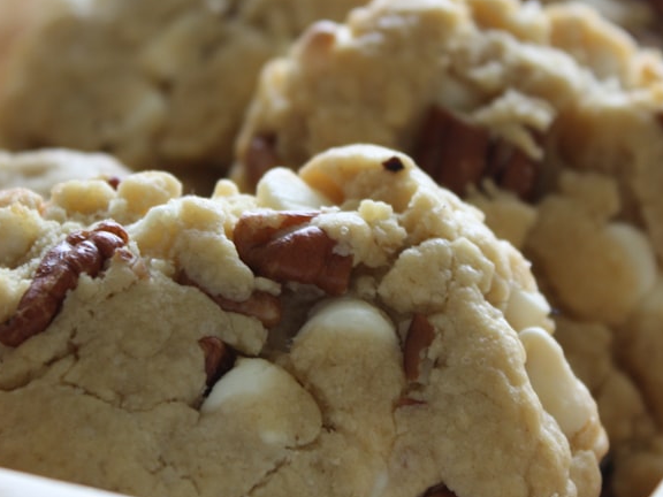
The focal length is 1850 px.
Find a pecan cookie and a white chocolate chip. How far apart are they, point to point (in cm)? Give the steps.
Pecan cookie: at (279, 359), depth ≈ 20.3 cm
White chocolate chip: at (265, 403), depth ≈ 19.7 cm
Difference across the image ≈ 0.5 cm
Depth difference = 20.3 - 19.7 = 0.6 cm
Straight-line distance = sqrt(difference across the image^2 + depth difference^2) = sqrt(0.5^2 + 0.6^2) = 0.8 cm
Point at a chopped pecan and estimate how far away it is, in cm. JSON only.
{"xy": [60, 281], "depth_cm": 20.0}
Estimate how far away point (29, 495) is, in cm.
17.6
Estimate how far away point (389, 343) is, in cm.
20.4
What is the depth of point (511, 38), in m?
0.26
